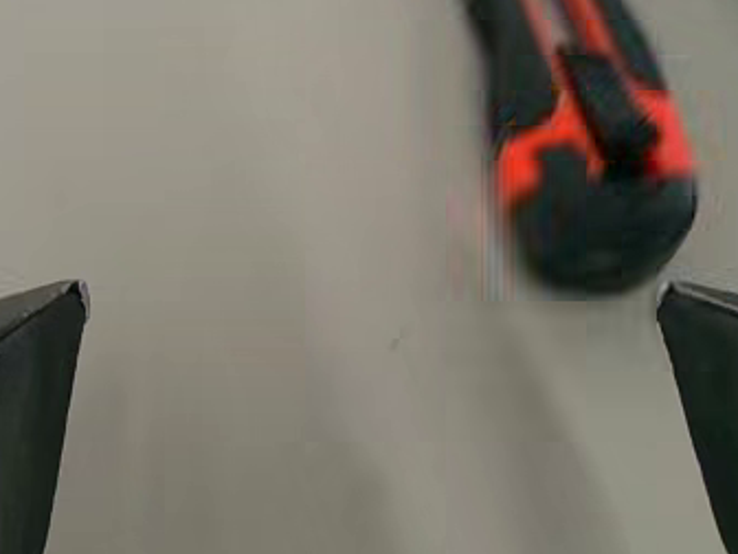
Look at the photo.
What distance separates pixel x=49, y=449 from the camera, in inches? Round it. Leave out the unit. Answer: 3
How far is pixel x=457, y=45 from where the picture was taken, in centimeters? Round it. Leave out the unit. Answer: 20
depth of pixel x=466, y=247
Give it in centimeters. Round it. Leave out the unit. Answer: 17
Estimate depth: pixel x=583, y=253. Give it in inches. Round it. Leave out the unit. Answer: 6
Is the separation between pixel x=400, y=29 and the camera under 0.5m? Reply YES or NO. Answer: YES
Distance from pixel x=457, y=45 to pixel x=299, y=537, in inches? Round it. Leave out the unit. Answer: 5
